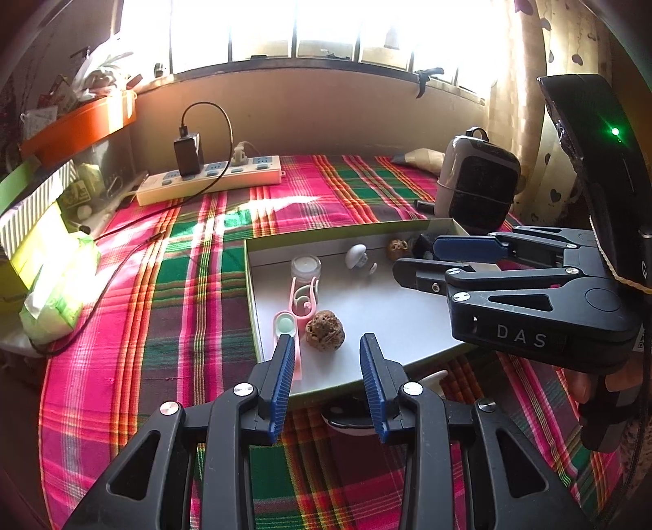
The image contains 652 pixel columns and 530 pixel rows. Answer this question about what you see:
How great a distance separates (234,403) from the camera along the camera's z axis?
7.0 centimetres

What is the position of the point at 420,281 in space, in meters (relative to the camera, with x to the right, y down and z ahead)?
(0.053, 0.002, 0.133)

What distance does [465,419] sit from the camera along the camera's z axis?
2.50 inches

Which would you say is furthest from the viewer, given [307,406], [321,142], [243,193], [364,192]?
[321,142]

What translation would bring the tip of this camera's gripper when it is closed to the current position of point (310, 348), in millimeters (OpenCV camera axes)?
(-11, 19, 55)

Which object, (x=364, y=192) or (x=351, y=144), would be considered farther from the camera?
(x=351, y=144)

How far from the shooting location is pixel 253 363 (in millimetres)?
175

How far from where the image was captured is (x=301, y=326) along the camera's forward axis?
188 mm

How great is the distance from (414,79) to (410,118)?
4.18 inches

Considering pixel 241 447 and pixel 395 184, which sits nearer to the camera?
pixel 241 447

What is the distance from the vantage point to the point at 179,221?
0.974 feet

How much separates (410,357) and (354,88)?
55.5 cm

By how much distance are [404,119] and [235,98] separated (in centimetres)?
40.0

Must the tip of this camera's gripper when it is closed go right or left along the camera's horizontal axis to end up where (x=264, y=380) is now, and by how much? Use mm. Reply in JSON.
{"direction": "left", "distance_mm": 22}

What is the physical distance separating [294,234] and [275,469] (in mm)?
194

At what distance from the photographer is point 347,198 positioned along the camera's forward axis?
1.179 feet

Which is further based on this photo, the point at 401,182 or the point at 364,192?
the point at 401,182

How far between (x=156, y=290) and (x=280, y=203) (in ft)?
0.652

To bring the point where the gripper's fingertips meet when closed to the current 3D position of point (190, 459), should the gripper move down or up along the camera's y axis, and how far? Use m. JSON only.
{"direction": "down", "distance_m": 0.024}

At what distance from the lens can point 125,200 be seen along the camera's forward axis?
348 millimetres

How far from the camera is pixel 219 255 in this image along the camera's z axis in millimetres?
253

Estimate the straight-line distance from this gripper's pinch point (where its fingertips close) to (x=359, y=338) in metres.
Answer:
0.071

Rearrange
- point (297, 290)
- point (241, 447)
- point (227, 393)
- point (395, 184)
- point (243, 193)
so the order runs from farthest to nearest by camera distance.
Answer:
1. point (395, 184)
2. point (243, 193)
3. point (297, 290)
4. point (227, 393)
5. point (241, 447)

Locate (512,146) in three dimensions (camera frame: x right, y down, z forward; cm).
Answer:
(43.4, -30.2, 40.3)

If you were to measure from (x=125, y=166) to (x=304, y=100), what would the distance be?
1.412 feet

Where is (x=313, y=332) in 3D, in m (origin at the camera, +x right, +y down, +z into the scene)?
(-0.008, 0.038, 0.169)

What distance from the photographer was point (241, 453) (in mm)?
52
